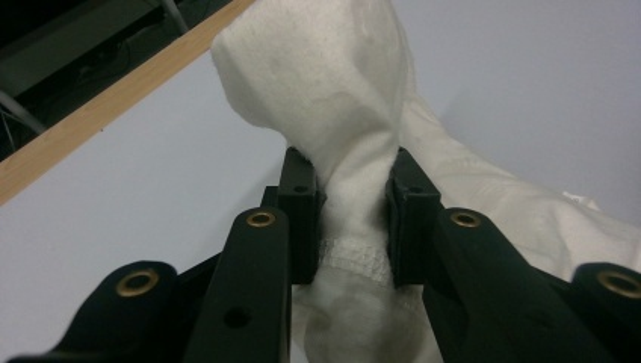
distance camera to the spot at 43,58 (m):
1.260
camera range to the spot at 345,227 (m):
0.096
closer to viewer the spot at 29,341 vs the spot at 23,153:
spot at 29,341
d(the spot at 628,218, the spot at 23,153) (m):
0.470
